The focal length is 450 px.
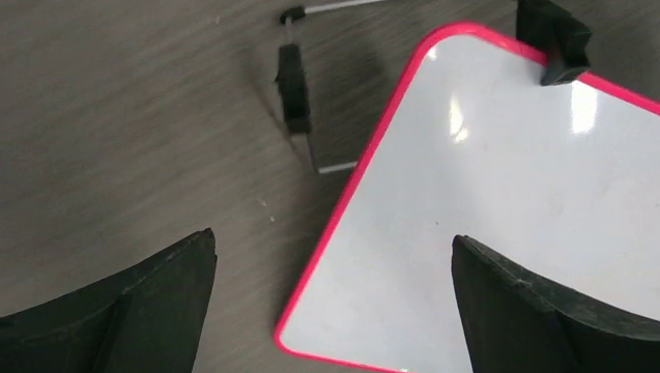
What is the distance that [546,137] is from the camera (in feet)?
0.876

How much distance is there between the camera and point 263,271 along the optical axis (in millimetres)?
375

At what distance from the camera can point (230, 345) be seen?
0.377m

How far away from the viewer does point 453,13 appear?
0.383 metres

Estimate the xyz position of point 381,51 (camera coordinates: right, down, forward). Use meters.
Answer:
(0.044, -0.113, 0.374)

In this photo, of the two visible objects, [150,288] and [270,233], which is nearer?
[150,288]

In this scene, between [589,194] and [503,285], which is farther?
[589,194]

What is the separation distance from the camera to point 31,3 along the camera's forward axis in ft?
1.038

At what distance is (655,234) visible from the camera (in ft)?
1.015

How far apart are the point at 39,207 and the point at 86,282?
0.215 feet

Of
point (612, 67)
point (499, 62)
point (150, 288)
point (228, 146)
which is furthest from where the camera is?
point (612, 67)

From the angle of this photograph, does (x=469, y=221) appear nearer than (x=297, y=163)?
Yes

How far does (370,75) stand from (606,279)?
243mm

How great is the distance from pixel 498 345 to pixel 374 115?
292 mm

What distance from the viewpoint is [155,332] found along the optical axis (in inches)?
4.02

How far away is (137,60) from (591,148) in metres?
0.319

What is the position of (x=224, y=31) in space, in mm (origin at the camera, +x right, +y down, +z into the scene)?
(-81, -119, 346)

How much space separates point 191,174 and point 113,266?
0.093 m

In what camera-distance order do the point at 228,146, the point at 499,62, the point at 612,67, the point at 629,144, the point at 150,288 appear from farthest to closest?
the point at 612,67
the point at 228,146
the point at 629,144
the point at 499,62
the point at 150,288

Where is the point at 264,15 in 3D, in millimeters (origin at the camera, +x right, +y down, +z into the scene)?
(-51, -134, 351)

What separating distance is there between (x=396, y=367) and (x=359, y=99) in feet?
0.774

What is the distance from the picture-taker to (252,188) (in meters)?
0.365

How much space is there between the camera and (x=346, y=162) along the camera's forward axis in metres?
0.379
